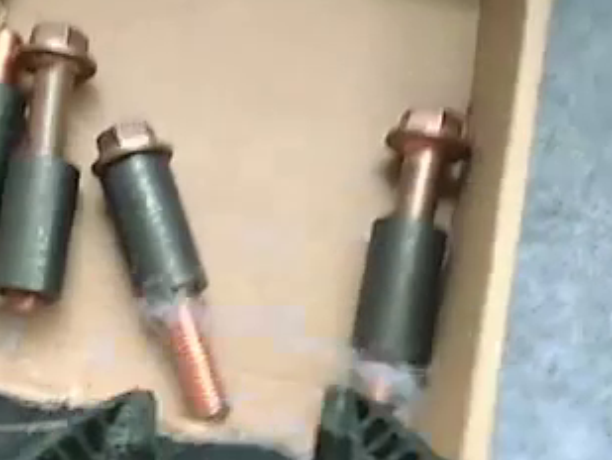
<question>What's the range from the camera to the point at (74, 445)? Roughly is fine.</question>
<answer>4 inches</answer>
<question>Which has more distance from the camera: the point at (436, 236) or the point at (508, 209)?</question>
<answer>The point at (436, 236)</answer>
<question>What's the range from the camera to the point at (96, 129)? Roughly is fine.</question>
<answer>9 inches</answer>
